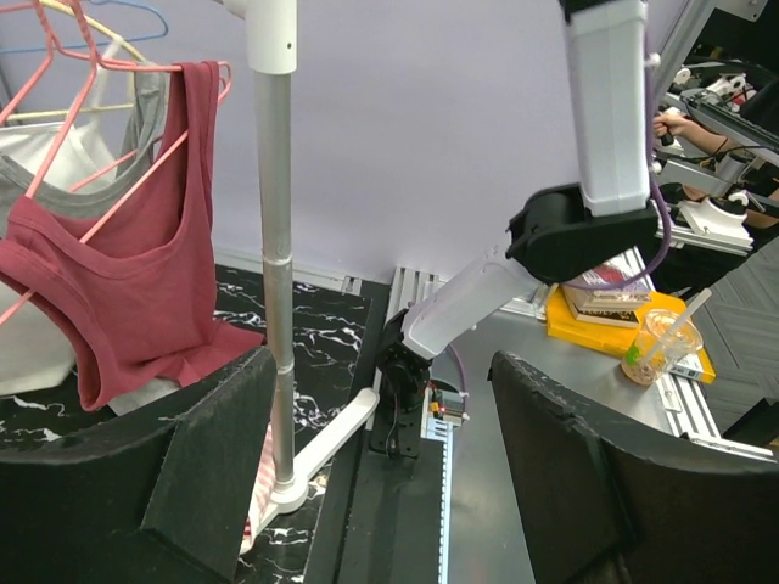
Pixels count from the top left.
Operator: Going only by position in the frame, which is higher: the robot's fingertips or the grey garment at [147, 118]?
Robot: The grey garment at [147, 118].
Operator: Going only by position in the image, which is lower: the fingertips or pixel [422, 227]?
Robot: The fingertips.
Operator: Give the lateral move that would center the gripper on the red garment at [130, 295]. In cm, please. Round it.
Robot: Left 26 cm.
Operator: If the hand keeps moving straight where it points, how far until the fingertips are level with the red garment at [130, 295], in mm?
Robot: 222 mm.
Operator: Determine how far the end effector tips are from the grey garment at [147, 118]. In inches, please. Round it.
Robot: 17 in.
